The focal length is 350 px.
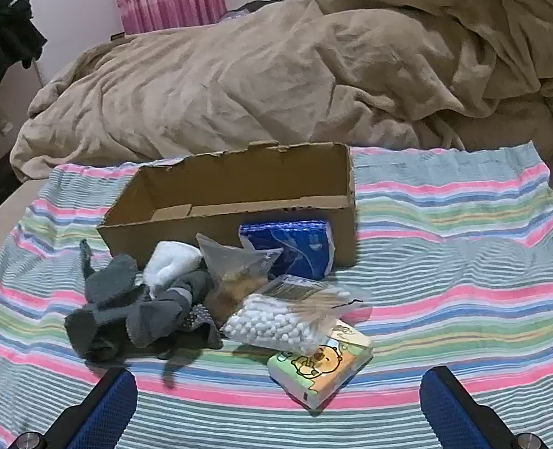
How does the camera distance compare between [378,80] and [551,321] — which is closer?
[551,321]

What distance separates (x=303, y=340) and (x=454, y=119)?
1.375 feet

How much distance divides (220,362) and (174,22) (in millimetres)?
2959

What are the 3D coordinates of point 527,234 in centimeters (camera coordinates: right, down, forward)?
(30.0, 0.1, 33.4)

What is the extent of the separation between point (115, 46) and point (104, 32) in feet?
7.068

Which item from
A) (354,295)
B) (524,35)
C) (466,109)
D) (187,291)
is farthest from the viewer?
(466,109)

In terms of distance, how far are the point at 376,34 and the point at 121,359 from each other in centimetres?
50.6

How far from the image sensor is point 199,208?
42.8cm

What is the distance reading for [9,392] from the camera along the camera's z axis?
25.0 cm

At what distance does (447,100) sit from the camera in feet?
1.381

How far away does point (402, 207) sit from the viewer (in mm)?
375

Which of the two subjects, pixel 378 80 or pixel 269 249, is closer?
pixel 269 249

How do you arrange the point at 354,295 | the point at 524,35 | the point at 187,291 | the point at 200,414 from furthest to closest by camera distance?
the point at 524,35, the point at 354,295, the point at 187,291, the point at 200,414

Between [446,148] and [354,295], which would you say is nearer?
[354,295]

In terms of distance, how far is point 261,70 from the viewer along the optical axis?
47.9 cm

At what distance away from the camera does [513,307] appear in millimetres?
257

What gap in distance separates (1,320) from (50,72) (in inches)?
88.11

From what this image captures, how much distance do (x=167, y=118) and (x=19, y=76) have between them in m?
1.648

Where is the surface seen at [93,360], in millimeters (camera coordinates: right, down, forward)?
(-166, 118, 260)

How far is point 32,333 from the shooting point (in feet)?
1.075

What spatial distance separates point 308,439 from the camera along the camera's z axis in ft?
0.650

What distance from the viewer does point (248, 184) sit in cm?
40.8

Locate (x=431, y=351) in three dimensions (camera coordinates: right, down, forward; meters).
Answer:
(0.119, 0.094, 0.230)
